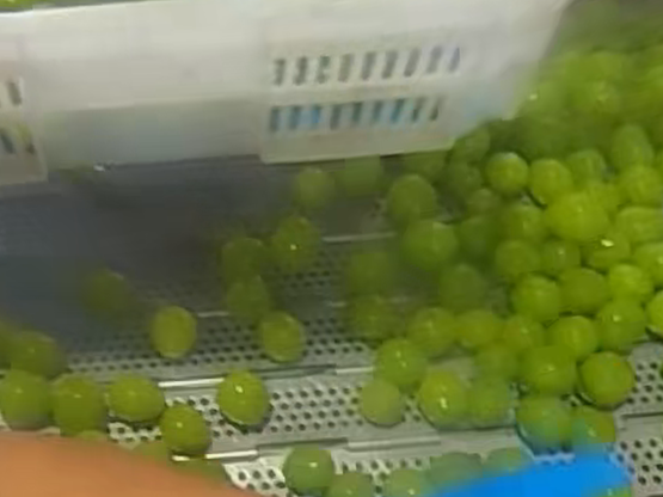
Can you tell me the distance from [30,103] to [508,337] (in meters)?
0.33

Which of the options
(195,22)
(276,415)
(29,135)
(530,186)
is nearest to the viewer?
(195,22)

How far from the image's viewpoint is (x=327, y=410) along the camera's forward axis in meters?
0.56

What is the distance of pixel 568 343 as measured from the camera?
0.59 metres

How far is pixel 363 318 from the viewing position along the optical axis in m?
0.59

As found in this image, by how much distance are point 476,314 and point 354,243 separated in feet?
0.32

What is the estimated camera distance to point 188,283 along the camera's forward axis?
593mm

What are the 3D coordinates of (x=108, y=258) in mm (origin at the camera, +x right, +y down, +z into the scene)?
(-154, 6, 605)

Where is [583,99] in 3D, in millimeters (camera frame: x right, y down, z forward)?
(177, -105, 707)

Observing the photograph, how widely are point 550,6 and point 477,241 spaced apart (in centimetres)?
24.0

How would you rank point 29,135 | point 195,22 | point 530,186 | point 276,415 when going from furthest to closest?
point 530,186 > point 276,415 > point 29,135 > point 195,22

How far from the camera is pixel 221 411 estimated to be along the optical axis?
1.801 feet

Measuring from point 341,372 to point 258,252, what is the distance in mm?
94

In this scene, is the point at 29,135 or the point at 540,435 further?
the point at 540,435

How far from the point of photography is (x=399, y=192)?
25.46 inches

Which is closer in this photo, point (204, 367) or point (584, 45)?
point (204, 367)

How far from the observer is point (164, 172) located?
650mm

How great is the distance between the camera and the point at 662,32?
2.390 ft

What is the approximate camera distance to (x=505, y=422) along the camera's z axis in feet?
1.86

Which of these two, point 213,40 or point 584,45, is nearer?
point 213,40

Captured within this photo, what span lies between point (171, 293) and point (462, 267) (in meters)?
0.19

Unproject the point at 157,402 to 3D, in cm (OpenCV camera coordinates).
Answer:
(-10.7, 9.4, 53.9)

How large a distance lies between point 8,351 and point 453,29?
1.068 ft
